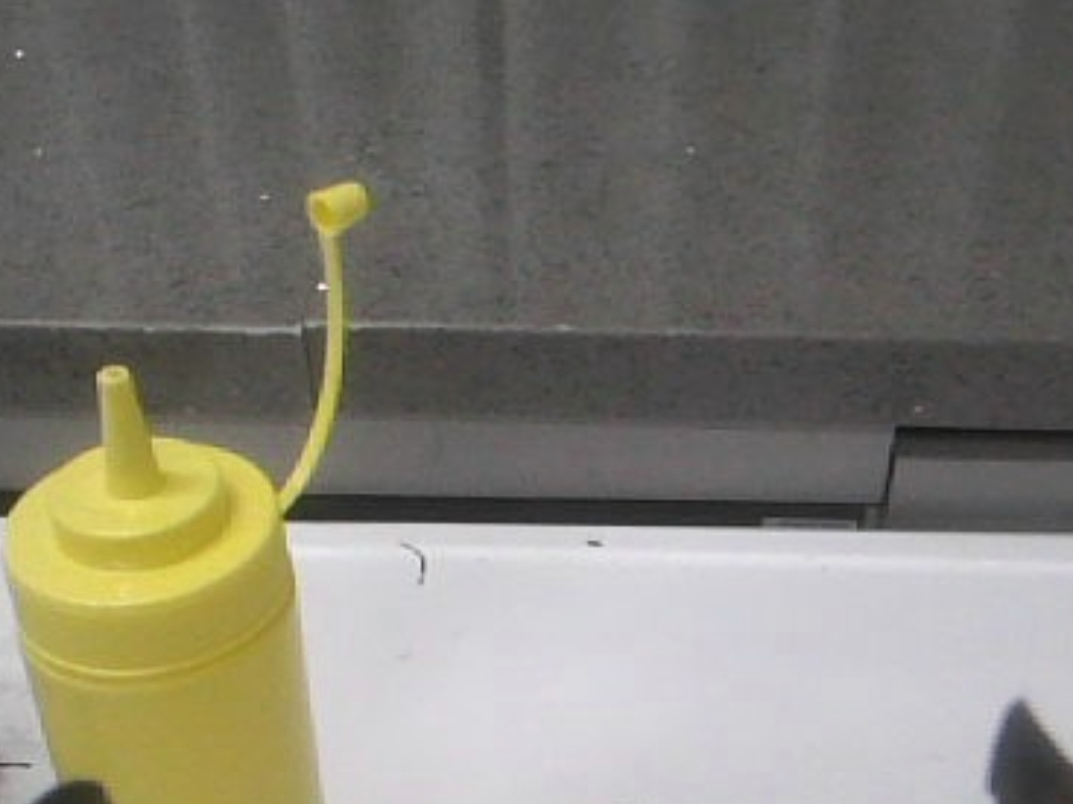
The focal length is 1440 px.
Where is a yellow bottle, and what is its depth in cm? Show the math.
Location: (147, 551)
Edges: (19, 610), (296, 620)
Span in pixels = √((296 − 19)² + (620 − 610)²) = 277 px
True span ≈ 6.0 cm
Distance from the camera = focal length × true span / span in pixels = 1440 × 6.0 / 277 = 31.2 cm
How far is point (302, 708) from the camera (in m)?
0.352
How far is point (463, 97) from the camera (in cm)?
70.4
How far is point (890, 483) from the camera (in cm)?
57.4
